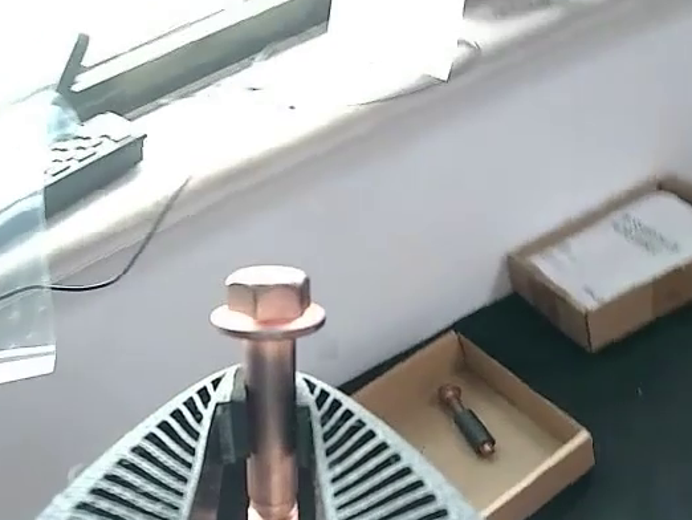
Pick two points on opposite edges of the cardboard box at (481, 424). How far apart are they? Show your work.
Physical size ≈ 16.3 cm
Opposite edges: (410, 357), (555, 493)
Size in the image = √((555 − 410)² + (493 − 357)²) = 199 px
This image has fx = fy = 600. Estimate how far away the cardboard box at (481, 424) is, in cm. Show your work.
Distance = focal length × physical size ÷ size in the image = 600 × 16.3 ÷ 199 = 49.1 cm
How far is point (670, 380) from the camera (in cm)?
51.0
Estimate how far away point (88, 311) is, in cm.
43.4
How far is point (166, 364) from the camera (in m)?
0.484
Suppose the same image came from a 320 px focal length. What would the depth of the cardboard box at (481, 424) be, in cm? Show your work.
Distance = focal length × physical size ÷ size in the image = 320 × 16.3 ÷ 199 = 26.2 cm
